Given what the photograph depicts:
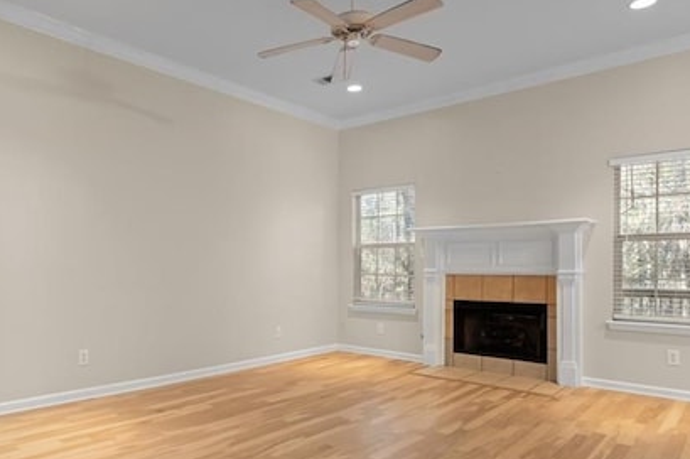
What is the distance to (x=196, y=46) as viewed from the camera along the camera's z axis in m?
4.74

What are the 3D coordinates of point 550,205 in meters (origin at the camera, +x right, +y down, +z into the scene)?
(2.10, -0.23, 5.80)

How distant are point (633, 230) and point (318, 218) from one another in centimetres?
351

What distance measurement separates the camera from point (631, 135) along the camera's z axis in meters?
5.40

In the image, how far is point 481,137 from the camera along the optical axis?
6263mm

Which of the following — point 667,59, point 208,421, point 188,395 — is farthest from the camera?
point 667,59

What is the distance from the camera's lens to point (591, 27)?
15.9 feet

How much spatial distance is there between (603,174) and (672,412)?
88.7 inches

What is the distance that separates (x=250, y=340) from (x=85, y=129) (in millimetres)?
2929

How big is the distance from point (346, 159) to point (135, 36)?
3504 millimetres

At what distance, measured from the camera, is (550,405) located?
182 inches

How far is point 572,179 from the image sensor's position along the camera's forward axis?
569 cm

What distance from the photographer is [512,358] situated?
19.3ft

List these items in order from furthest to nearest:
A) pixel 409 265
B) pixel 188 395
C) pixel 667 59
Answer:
pixel 409 265
pixel 667 59
pixel 188 395

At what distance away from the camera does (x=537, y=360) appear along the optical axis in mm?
5735

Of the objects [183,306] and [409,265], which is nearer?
[183,306]

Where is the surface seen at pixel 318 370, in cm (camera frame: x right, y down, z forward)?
(-33, 161, 577)

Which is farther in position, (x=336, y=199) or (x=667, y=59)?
(x=336, y=199)

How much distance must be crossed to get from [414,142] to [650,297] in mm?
3019

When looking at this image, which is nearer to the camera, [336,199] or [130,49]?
[130,49]

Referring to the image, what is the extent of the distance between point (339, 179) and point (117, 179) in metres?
3.48

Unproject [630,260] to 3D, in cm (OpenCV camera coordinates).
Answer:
(267, 32, 537)

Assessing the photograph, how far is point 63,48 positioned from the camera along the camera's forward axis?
4.18 m
